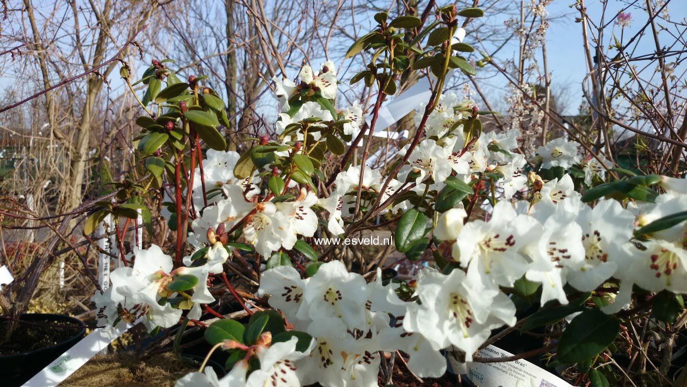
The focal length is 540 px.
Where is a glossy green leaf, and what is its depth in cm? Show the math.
Position in the image: (549, 316)
Endpoints: (520, 326), (582, 306)
Apparent size = √((582 - 520)² + (326 - 306)²) = 65 px
Physical size ≈ 3.6 cm
Depth = focal length × physical size / apparent size = 540 × 3.6 / 65 = 29.9 cm
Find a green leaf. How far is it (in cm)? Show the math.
Position in the image: (587, 336)
Endpoints: (558, 357), (615, 316)
Apparent size = √((615 - 558)² + (357 - 316)²) = 70 px
Physical size ≈ 3.6 cm
Depth = focal length × physical size / apparent size = 540 × 3.6 / 70 = 27.8 cm
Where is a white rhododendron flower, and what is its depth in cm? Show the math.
Position in the image: (558, 153)
Endpoints: (536, 153), (578, 153)
Apparent size = 578 - 536 = 42 px
Physical size ≈ 4.7 cm
Depth = focal length × physical size / apparent size = 540 × 4.7 / 42 = 60.4 cm
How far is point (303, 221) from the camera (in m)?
0.375
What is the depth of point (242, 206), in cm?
37.7
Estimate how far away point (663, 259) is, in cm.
24.9
